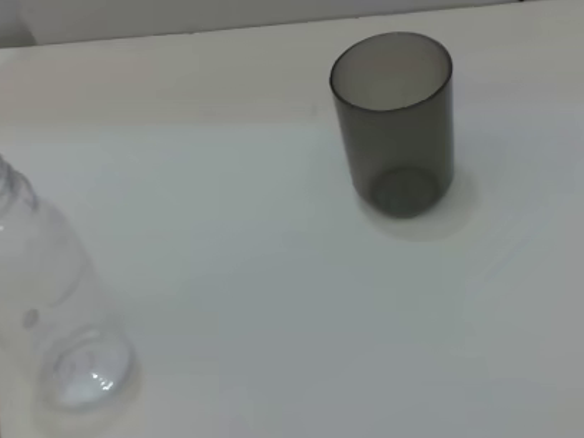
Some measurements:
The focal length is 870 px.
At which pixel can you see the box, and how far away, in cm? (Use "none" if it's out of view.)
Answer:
none
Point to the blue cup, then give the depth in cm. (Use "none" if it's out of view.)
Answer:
none
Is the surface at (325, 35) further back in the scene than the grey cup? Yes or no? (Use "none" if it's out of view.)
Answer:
yes
